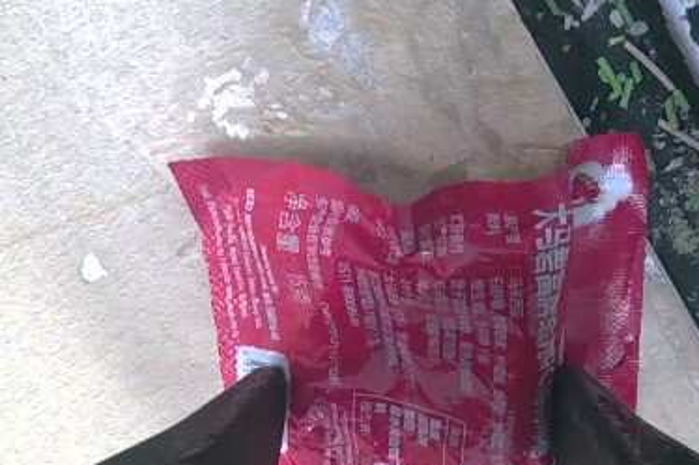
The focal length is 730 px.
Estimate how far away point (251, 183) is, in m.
0.125
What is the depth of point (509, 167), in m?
0.137
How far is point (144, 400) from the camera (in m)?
0.157
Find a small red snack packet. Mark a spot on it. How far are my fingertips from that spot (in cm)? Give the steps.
Where the fingertips would meet: pixel (417, 382), depth ≈ 14.8 cm
Small red snack packet: pixel (421, 320), depth ≈ 12.8 cm
Forward = object depth - fingertip depth = 12.8 - 14.8 = -2.0 cm
Right of the fingertips ≈ 0.2 cm
Down from the fingertips ≈ -1.4 cm
Distance = sqrt(forward^2 + right^2 + down^2) = sqrt((-2.0)^2 + 0.2^2 + (-1.4)^2) = 2.4 cm
